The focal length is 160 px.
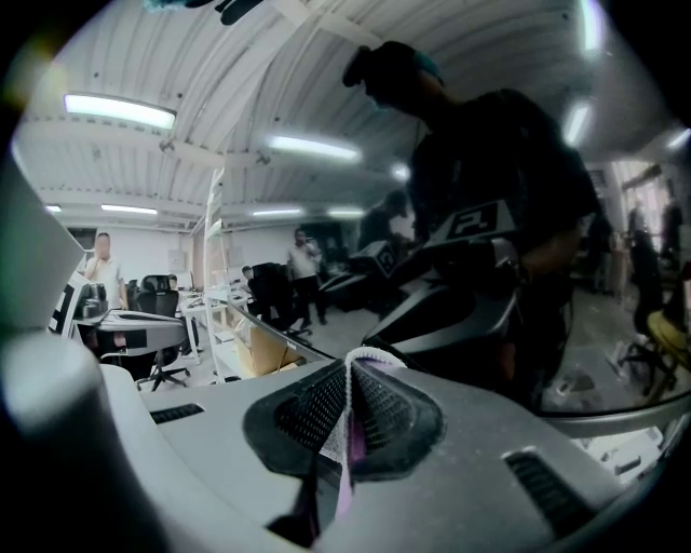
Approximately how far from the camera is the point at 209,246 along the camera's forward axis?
104.3 cm

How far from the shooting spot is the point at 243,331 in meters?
0.687

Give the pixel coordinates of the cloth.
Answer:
[337, 439]
